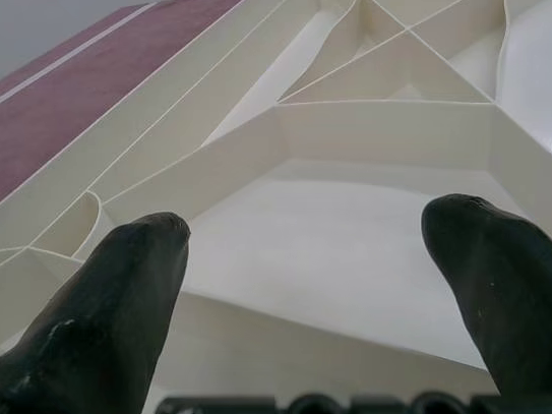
> depth of the spot at pixel <6, 165>
Tell me briefly.
35.0 cm, roughly.
> Is the camera more than 38 cm away from the spot at pixel <285, 168>? Return a boolean.
False
> Depth to the spot at pixel <543, 369>, please. Tell me briefly.
Depth: 6.5 cm.
> Is the gap between the camera and the spot at pixel <130, 236> smaller than 10 cm? Return a boolean.
True
> Who is nearer to the camera, the spot at pixel <395, 188> or the spot at pixel <479, 296>? Tell me briefly.
That's the spot at pixel <479, 296>.
> Report the depth value at the spot at pixel <213, 192>. Tell me briefly.
Somewhere near 20.8 cm.
